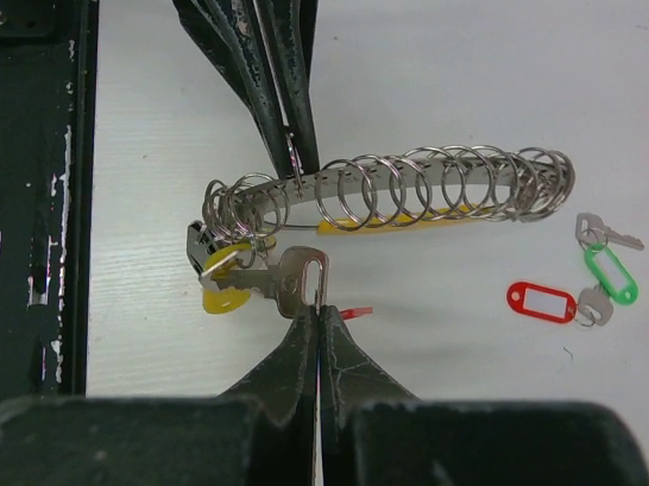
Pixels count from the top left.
(1) Is the spot at (21,61) in front of the spot at (147,376), as seen from the camera? (yes/no)
Solution: no
(2) Say the depth of the spot at (416,36).
Solution: 369 mm
(3) distance camera the key at (291,273)
Solution: 153 mm
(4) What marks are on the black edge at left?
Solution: The black edge has pale, scuffed patches that look like chipped paint.
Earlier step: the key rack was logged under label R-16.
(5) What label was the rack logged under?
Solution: The rack was logged under label R-16.
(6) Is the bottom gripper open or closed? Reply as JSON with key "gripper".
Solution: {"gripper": "closed"}
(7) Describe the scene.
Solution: Dark jaws at the bottom hold a key near a metal bar strung with many wire rings, while another dark tool reaches in from above to the bar. Keys with red and green tags lie on the white surface at right. A yellow-handled object lies behind the bar, and a scuffed black edge runs down the left side.
(8) Tell me the distance from the camera to the spot at (536,86).
Solution: 367 mm
